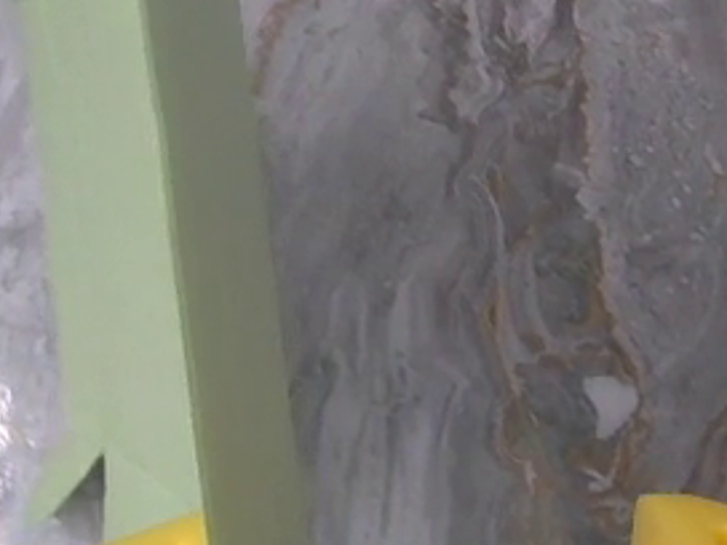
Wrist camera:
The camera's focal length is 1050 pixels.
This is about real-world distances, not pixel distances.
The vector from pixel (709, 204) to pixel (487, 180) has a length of 8.5 cm.
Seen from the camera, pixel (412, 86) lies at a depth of 42.1 cm.
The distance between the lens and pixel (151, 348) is 36.1 cm.
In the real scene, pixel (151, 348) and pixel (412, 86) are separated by 14.8 cm, point to point.
